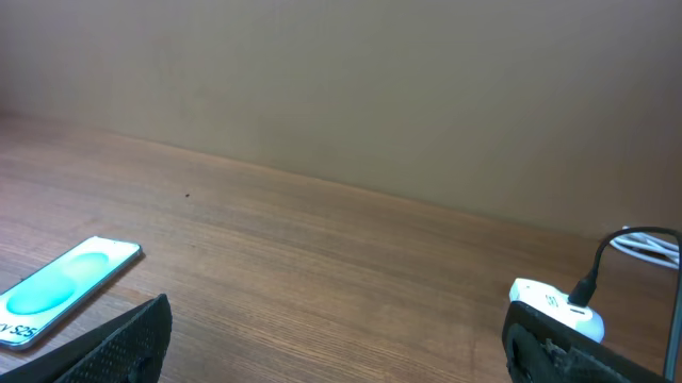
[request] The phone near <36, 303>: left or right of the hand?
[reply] Left.
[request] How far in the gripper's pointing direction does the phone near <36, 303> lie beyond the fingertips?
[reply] 16.3 centimetres.
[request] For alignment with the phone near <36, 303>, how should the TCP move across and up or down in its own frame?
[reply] Left by 27.0 centimetres / down by 14.8 centimetres.
